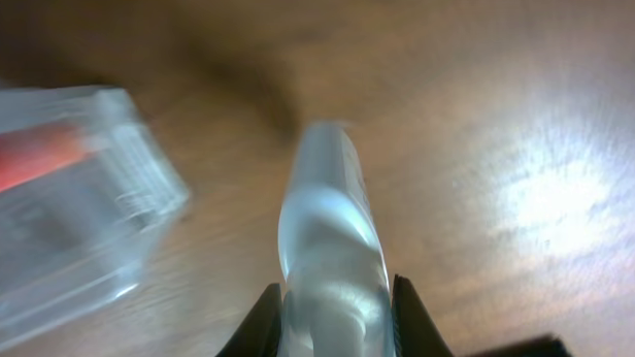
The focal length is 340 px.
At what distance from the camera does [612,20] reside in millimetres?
201

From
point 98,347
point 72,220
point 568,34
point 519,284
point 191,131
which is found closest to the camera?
point 568,34

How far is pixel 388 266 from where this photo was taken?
0.285 metres

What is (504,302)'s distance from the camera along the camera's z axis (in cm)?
28.7

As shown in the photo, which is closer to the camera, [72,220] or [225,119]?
[225,119]

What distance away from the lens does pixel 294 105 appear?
0.790ft

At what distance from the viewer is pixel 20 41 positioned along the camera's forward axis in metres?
0.244

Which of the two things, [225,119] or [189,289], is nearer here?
[225,119]

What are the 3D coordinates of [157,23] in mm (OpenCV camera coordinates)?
(-110, -107, 229)

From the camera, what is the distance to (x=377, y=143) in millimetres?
245

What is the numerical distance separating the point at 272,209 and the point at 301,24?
0.464ft

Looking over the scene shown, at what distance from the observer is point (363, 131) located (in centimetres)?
24.3

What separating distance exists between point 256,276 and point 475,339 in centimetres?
21.1

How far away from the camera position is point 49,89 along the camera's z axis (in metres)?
0.255

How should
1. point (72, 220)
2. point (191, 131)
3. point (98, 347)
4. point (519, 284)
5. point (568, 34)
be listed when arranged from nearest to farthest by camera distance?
1. point (568, 34)
2. point (191, 131)
3. point (519, 284)
4. point (72, 220)
5. point (98, 347)

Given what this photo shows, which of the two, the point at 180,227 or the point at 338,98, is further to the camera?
the point at 180,227

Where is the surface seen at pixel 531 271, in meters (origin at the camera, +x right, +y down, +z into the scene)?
(0.176, 0.077, 0.273)

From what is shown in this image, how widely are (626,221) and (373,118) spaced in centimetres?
20.6

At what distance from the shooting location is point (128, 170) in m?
0.220

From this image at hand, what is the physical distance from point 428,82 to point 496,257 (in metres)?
0.154

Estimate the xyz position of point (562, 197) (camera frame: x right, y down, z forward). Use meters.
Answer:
(0.182, 0.014, 0.246)

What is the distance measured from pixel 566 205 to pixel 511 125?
0.080m

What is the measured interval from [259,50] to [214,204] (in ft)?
0.424
